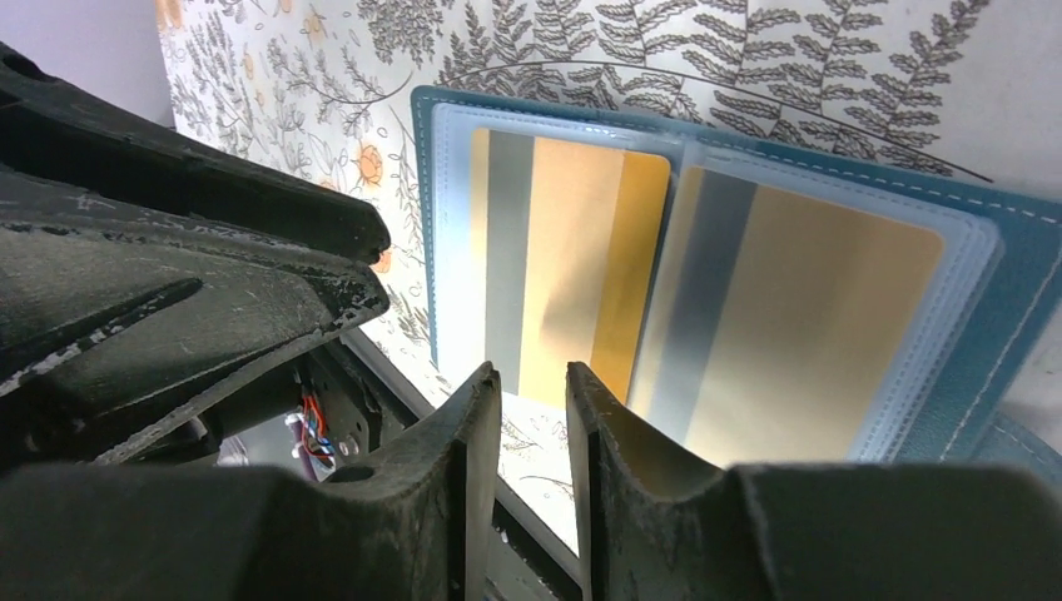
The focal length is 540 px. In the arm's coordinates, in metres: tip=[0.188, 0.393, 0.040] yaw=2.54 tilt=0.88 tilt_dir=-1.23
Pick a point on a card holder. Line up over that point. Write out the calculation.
Card holder: at (982, 312)
Going straight down, the gripper lands at: (578, 350)
Offset right in the picture ≈ 0.088 m
Offset up in the picture ≈ 0.036 m
Picture right, in the arm's axes = (cos(yaw), sin(yaw)) = (cos(2.54), sin(2.54)) = (-0.824, 0.566)
Picture up, in the arm's axes = (-sin(yaw), cos(yaw)) = (-0.566, -0.824)
Move = offset right × picture right + offset up × picture up = 0.088 × (-0.824, 0.566) + 0.036 × (-0.566, -0.824) = (-0.093, 0.020) m
Goal = tip + move = (0.188, 0.393) + (-0.093, 0.020) = (0.095, 0.413) m
Distance to move = √((-0.093)² + 0.020²) = 0.095 m
Lined up before moving (within 0.02 m)? 0.095 ≥ 0.02, so no
